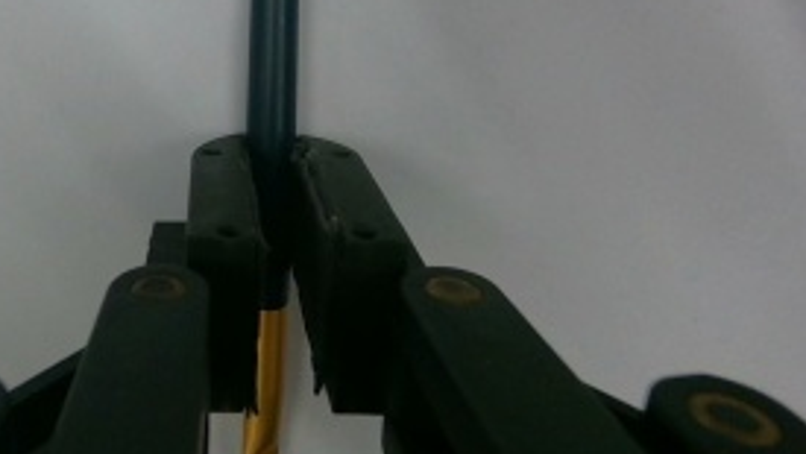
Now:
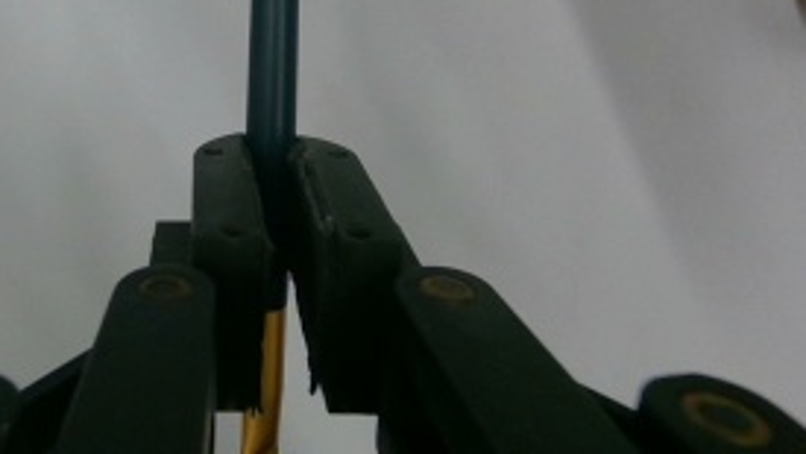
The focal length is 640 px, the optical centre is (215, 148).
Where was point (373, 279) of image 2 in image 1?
on the gripper
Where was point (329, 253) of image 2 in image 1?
on the gripper
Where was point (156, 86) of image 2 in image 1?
out of view
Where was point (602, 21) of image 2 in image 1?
out of view
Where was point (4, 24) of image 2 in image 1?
out of view
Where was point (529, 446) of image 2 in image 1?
on the gripper
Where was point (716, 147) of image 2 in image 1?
out of view
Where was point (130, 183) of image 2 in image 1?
out of view
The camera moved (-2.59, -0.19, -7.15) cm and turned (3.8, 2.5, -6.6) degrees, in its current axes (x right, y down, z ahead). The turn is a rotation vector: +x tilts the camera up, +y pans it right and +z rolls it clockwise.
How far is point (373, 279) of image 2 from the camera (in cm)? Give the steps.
In image 1: it moves with the camera, so can't triangulate
Depth: about 7.1 cm
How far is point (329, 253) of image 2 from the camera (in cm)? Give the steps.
In image 1: it moves with the camera, so can't triangulate
Depth: about 7.1 cm
